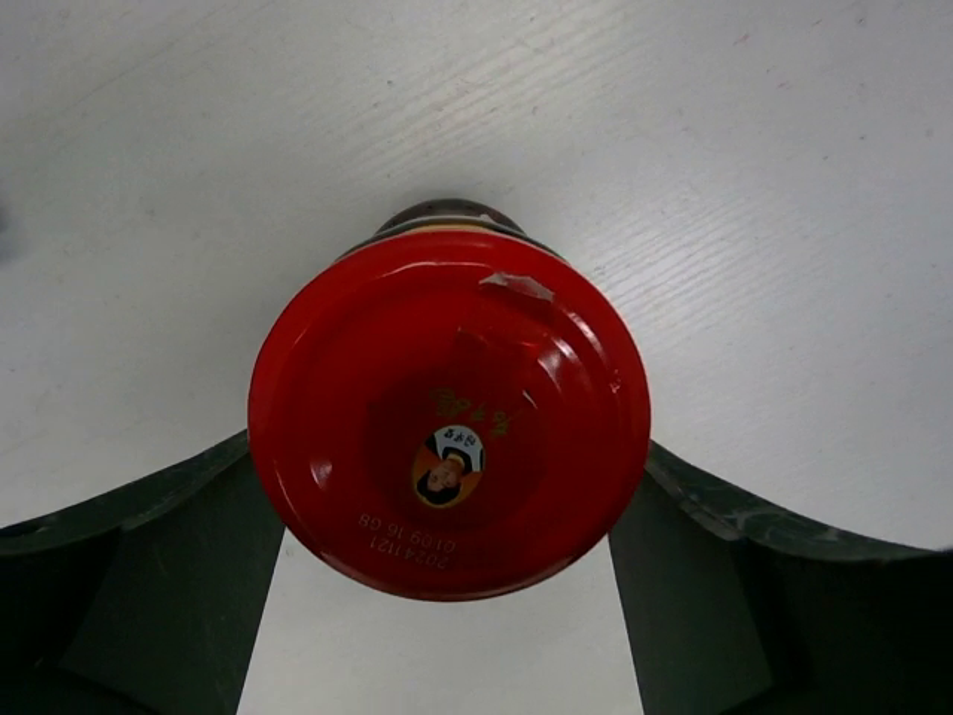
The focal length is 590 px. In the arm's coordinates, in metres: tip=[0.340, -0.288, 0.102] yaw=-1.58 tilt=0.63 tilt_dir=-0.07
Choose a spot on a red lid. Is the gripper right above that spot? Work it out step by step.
Red lid: at (448, 402)
Where the gripper would land: (444, 428)
Error right in the image ≈ 0.002 m
Error up in the image ≈ 0.025 m
Image right, in the arm's axes = (cos(yaw), sin(yaw)) = (cos(-1.58), sin(-1.58)) = (-0.009, -1.000)
Image up, in the arm's axes = (-sin(yaw), cos(yaw)) = (1.000, -0.009)
Move = error right * image right + error up * image up = 0.002 * (-0.009, -1.000) + 0.025 * (1.000, -0.009) = (0.025, -0.002) m
New position = tip + move = (0.340, -0.288) + (0.025, -0.002) = (0.365, -0.290) m
Length of the move = sqrt(0.025^2 + (-0.002)^2) = 0.025 m
Lined up (within 0.02 m)? 0.025 >= 0.02, so no
